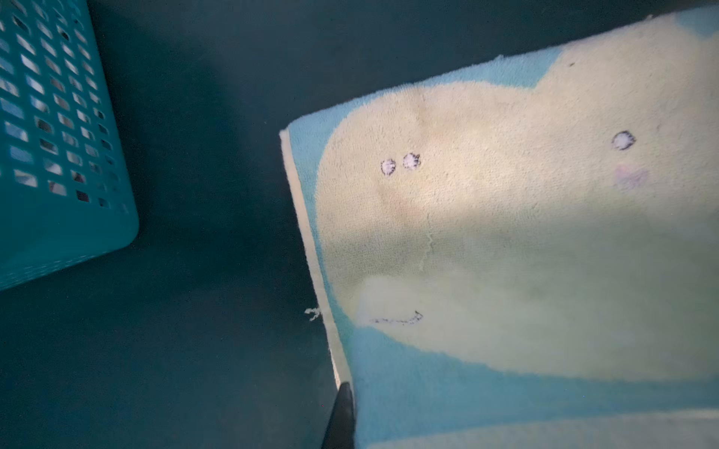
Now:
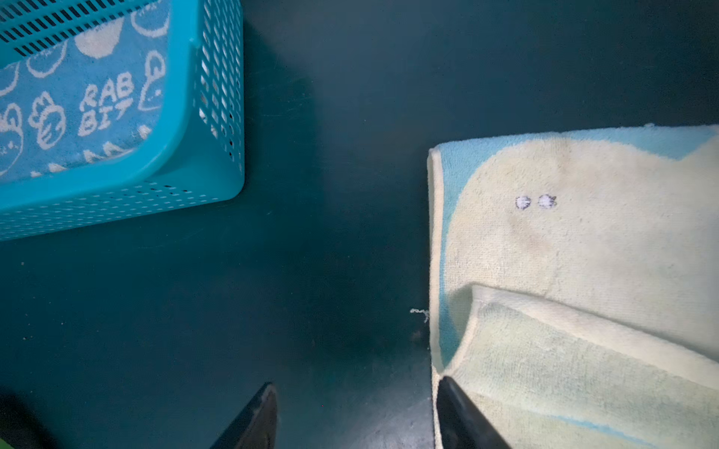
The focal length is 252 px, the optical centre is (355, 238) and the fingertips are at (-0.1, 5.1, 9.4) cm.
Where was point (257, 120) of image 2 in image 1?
[144, 138]
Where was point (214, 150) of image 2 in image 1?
[68, 211]
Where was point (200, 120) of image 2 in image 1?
[21, 185]
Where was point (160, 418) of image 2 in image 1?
out of view
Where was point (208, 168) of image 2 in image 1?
[67, 232]
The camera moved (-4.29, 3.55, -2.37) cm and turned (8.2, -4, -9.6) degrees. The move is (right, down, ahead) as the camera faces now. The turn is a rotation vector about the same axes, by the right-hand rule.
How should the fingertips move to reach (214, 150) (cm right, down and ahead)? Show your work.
Match in image 1: (68, 211)
Lens distortion: small
Corrected for the turn = (68, 211) rotated by (-8.2, 4, 9.6) degrees = (114, 206)
Shift in x = 114 − 214 = -100 px
Pixels from centre = 114 − 355 = -241 px
Depth = (focal length × move right − pixels from centre × move ahead) ÷ shift = (252 × (-4.29) − (-241) × (-2.37)) ÷ (-100) = (-1081.08 − 571.17) ÷ (-100) = -1652.25 ÷ (-100) = 16.5 cm
Right of the camera ≈ -9.3 cm
Down from the camera ≈ -5.5 cm
Offset = (right, down, depth) − fingertips = (-9.3, -5.5, 16.5) − (-0.1, 5.1, 9.4) = (-9.2, -10.6, 7.1) cm
If I closed now, would that point be between the fingertips? no
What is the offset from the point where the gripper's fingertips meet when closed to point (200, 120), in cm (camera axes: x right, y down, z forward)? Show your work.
Match in image 1: (21, 185)
Lens distortion: small
Corrected for the turn = (21, 185) rotated by (-8.2, 4, 9.6) degrees = (84, 177)
Shift in x = 84 − 200 = -116 px
Pixels from centre = 84 − 355 = -271 px
Depth = (focal length × move right − pixels from centre × move ahead) ÷ shift = (252 × (-4.29) − (-271) × (-2.37)) ÷ (-116) = (-1081.08 − 642.27) ÷ (-116) = -1723.35 ÷ (-116) = 14.9 cm
Right of the camera ≈ -9.2 cm
Down from the camera ≈ -6.5 cm
Offset = (right, down, depth) − fingertips = (-9.2, -6.5, 14.9) − (-0.1, 5.1, 9.4) = (-9.1, -11.6, 5.5) cm
If I closed now, would that point be between the fingertips? no
